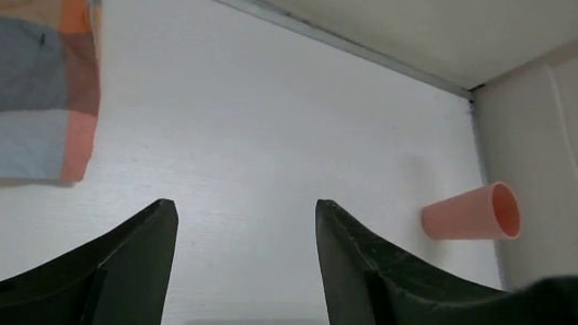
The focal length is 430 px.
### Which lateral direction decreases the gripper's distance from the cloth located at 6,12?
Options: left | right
left

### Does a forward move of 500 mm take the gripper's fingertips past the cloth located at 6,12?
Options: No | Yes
Yes

